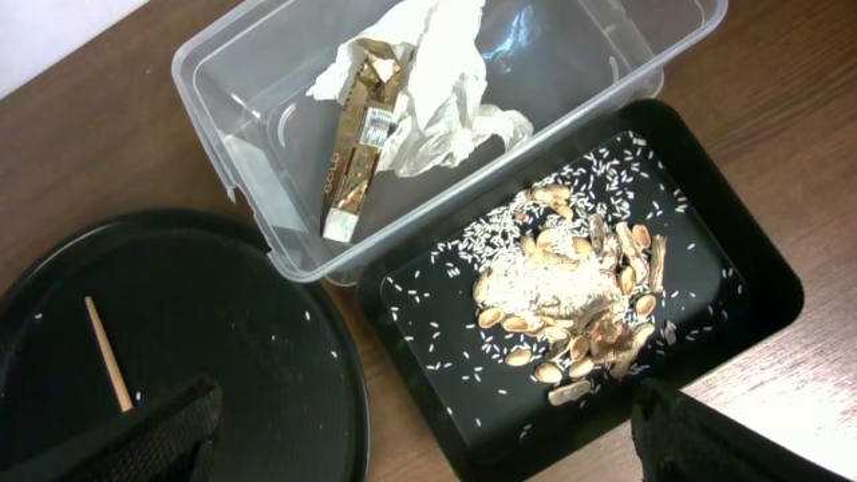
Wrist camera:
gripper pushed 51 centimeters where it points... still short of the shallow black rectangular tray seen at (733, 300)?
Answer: nope
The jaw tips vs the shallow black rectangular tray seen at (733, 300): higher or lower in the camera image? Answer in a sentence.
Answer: The jaw tips are lower in the camera image.
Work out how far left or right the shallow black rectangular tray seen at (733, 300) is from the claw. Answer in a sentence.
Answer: The lateral offset of the shallow black rectangular tray seen at (733, 300) from the gripper fingertips is 9.2 inches right.
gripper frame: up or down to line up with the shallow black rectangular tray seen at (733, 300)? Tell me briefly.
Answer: Move the gripper down.
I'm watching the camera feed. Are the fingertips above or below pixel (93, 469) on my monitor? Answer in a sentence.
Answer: The fingertips appear above pixel (93, 469) in the picture.
